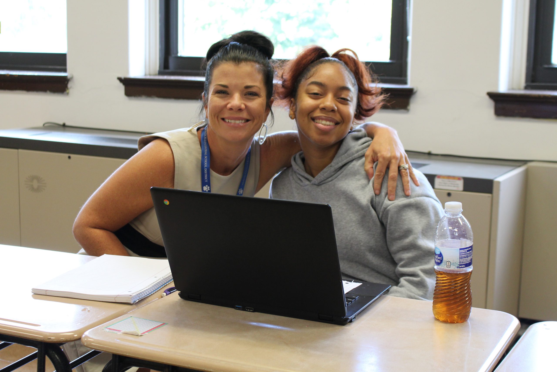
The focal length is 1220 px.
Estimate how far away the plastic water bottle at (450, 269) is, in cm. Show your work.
Edges: (454, 201), (451, 322)
True span ≈ 20.7 cm
Apparent span = sqrt((454 - 451)^2 + (322 - 201)^2) = 121 px
Distance from the camera = focal length * true span / apparent span = 1220 * 20.7 / 121 = 208.7 cm
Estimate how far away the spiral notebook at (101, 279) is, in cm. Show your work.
Edges: (32, 291), (172, 277)
True span ≈ 26.3 cm
Apparent span = sqrt((172 - 32)^2 + (291 - 277)^2) = 141 px
Distance from the camera = focal length * true span / apparent span = 1220 * 26.3 / 141 = 227.6 cm
